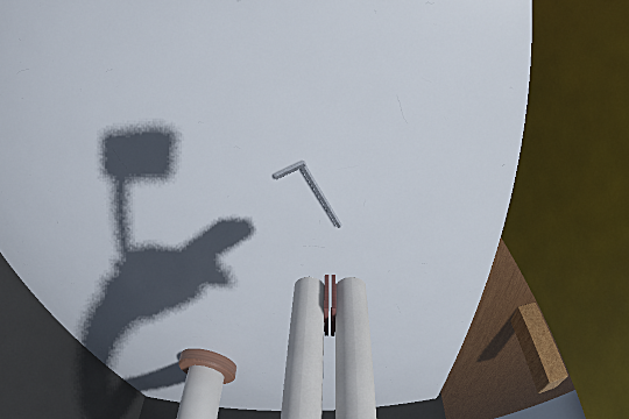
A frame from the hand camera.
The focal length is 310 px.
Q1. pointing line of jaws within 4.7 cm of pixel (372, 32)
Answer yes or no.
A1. No

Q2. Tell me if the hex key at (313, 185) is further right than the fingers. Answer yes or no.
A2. No

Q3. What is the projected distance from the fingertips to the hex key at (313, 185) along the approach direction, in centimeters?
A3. 10.8 cm

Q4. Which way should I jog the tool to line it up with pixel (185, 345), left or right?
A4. Left

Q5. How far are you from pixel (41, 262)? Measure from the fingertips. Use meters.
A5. 0.428 m

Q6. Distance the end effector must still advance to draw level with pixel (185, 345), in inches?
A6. 4.4 in

